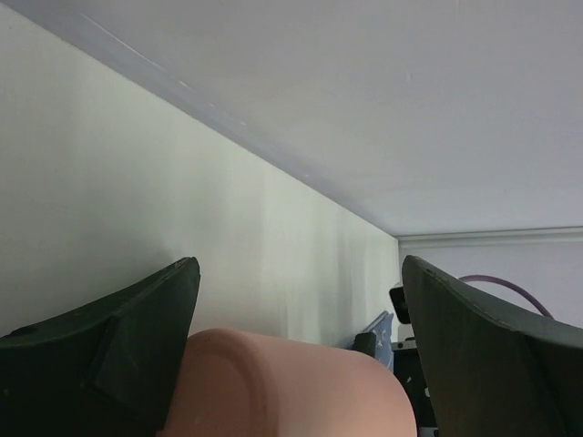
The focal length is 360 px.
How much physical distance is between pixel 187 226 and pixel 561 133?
0.791ft

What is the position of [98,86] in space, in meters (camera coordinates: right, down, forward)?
(-0.068, -0.046, 0.122)

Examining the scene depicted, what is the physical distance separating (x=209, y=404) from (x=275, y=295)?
0.12 m

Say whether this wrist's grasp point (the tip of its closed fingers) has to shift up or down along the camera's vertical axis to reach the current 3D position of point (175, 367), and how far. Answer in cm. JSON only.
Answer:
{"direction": "down", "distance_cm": 3.2}

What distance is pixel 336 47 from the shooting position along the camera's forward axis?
0.438 ft

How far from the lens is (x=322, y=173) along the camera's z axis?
29.5 cm

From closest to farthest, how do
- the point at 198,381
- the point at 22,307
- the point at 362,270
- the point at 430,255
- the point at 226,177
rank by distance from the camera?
the point at 22,307, the point at 198,381, the point at 226,177, the point at 362,270, the point at 430,255

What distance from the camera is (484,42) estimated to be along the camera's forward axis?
0.436 feet

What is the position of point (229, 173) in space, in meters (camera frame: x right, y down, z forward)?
(-0.036, -0.025, 0.193)

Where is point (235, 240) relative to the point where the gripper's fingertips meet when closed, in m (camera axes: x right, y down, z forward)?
(-0.034, -0.007, 0.045)

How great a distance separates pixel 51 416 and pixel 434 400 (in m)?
0.10

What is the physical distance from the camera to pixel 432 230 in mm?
744

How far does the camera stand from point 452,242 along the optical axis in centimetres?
82.1

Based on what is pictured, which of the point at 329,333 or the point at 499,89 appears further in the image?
the point at 329,333

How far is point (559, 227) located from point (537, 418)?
33.12 inches

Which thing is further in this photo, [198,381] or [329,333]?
[329,333]

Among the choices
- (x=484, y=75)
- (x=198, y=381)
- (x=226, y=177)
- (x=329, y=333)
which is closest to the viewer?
(x=198, y=381)

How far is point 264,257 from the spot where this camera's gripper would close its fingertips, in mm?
77

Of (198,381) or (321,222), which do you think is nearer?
(198,381)

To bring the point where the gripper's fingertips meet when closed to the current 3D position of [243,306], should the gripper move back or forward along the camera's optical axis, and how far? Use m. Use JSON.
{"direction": "forward", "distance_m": 0.047}

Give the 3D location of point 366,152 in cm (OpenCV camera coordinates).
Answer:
(5.0, -4.7, 25.1)

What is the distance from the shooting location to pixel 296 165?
265 millimetres

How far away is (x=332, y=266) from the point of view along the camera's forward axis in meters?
0.34

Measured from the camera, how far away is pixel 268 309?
0.22 meters

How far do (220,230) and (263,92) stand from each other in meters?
0.07

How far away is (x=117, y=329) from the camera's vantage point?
84 millimetres

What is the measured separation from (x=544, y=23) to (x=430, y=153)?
0.444ft
